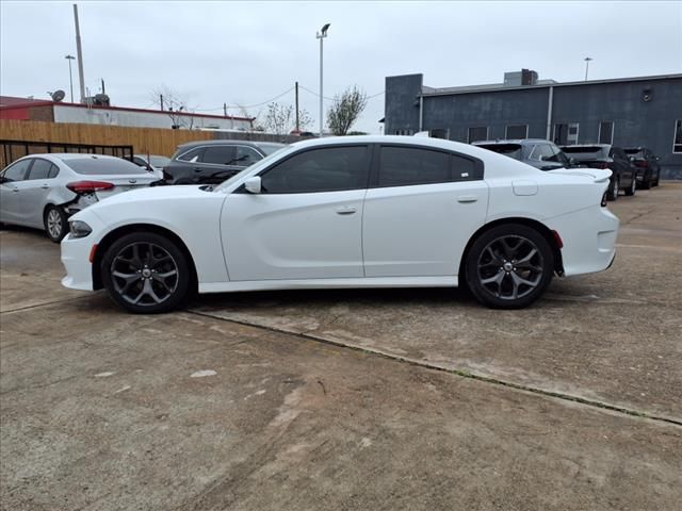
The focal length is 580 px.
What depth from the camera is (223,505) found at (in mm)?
2420

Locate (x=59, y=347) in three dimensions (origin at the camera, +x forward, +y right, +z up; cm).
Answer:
(438, -212, -69)

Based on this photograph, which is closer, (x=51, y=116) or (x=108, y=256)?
(x=108, y=256)

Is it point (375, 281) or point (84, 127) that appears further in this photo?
point (84, 127)

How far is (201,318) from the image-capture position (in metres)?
4.96

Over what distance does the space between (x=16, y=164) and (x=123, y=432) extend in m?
8.81

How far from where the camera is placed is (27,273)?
7.25 m

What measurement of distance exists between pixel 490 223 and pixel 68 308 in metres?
3.96

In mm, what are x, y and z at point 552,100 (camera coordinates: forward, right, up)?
(28875, 10467, 7672)

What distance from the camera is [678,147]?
88.9 ft

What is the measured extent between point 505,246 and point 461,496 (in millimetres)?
2866

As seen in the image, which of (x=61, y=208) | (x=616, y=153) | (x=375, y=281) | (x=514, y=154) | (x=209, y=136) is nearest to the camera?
(x=375, y=281)

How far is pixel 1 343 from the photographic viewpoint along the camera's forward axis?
4.53 metres

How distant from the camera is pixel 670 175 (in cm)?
2756

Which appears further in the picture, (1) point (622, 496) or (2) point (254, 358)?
(2) point (254, 358)

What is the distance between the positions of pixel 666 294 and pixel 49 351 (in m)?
5.32

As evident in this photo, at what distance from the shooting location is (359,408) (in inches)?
127

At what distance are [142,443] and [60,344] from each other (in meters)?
1.92

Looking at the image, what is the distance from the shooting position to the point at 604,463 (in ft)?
8.64

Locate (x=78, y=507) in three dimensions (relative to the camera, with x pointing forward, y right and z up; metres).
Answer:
(2.44, -1.10, -1.05)

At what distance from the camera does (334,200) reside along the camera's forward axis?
16.2 feet

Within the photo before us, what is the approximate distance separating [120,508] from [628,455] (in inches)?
89.1

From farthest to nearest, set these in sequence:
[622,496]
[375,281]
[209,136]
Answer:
[209,136]
[375,281]
[622,496]
